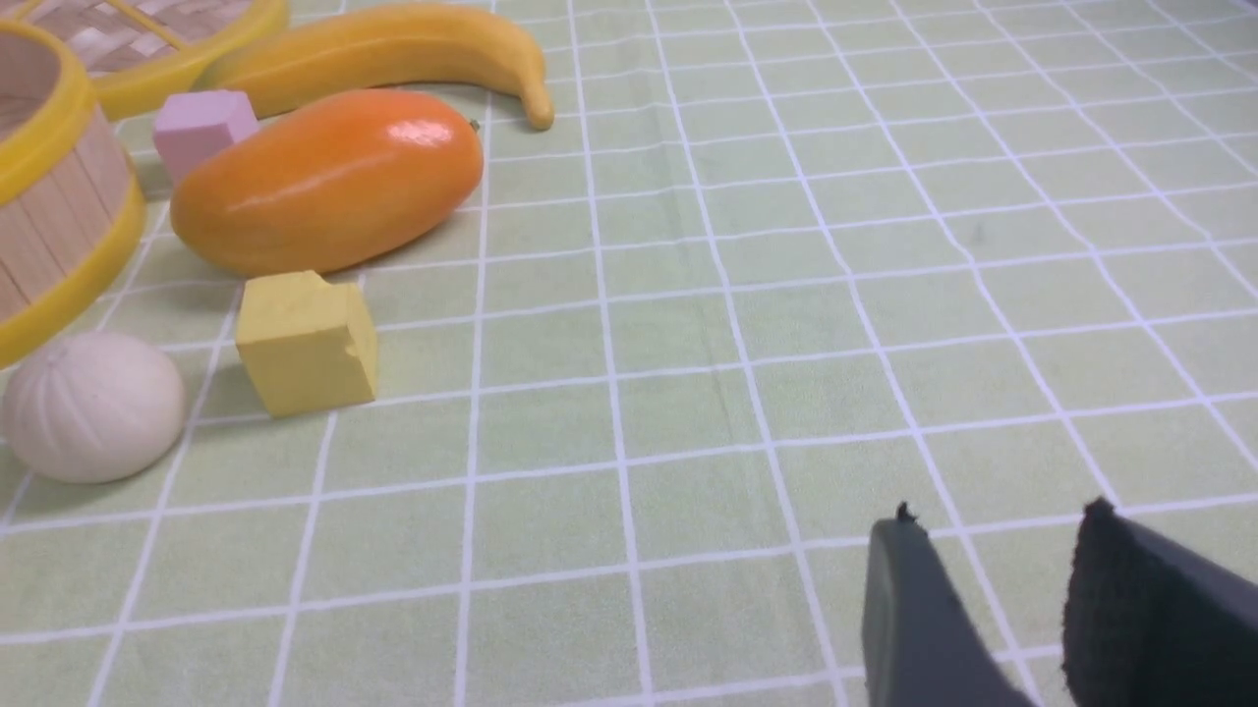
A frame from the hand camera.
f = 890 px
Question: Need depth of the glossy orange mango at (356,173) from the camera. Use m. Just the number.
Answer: 0.346

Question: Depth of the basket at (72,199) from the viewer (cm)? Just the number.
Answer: 34.9

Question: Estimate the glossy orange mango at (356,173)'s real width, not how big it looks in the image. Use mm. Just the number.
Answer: 65

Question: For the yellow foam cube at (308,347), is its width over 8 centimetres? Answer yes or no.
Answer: no

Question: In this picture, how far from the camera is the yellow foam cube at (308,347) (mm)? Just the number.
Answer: 292

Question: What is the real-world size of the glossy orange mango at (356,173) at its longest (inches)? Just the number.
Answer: 4.7

